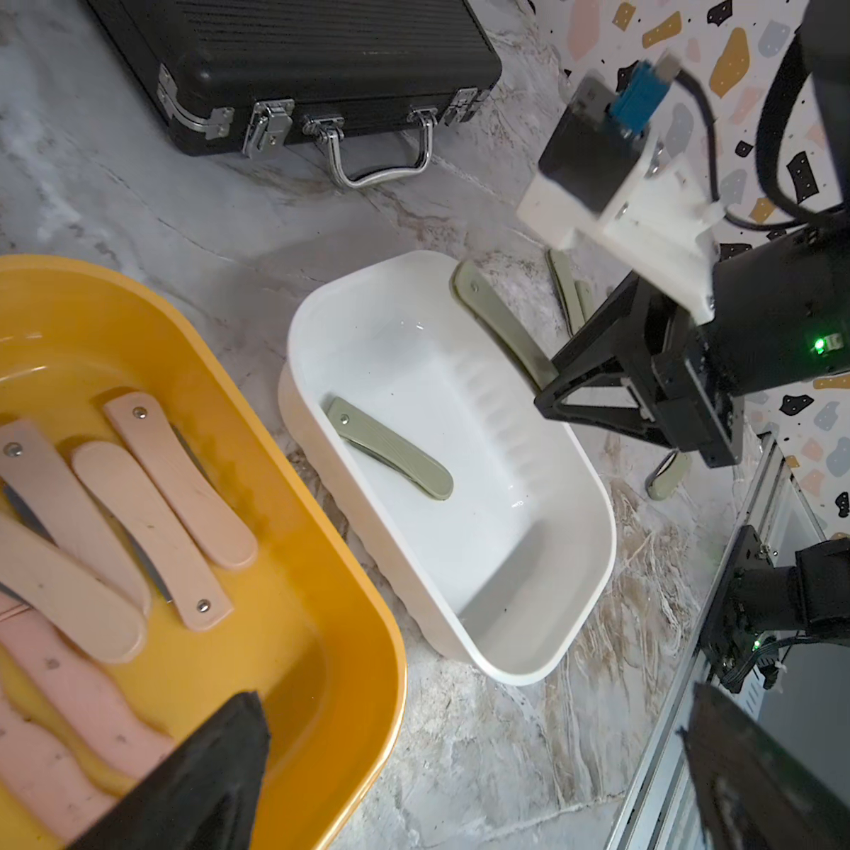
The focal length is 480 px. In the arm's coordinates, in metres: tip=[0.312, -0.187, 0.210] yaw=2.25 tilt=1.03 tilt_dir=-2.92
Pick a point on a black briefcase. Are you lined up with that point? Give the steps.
Black briefcase: at (260, 75)
Going straight down, the gripper lands at: (247, 681)
Offset right in the picture ~ -0.060 m, ignoring height (the point only appears right of the landing spot because of the viewpoint)
Offset up in the picture ~ 0.295 m
Picture right, in the arm's axes = (cos(yaw), sin(yaw)) = (cos(2.25), sin(2.25)) = (-0.628, 0.778)
Picture up, in the arm's axes = (-sin(yaw), cos(yaw)) = (-0.778, -0.628)
Move = offset right * picture right + offset up * picture up = -0.060 * (-0.628, 0.778) + 0.295 * (-0.778, -0.628) = (-0.192, -0.232) m
Target = tip + move = (0.312, -0.187) + (-0.192, -0.232) = (0.120, -0.419) m
Distance to move = sqrt((-0.192)**2 + (-0.232)**2) = 0.301 m
Lined up (within 0.02 m)? 0.301 >= 0.02, so no
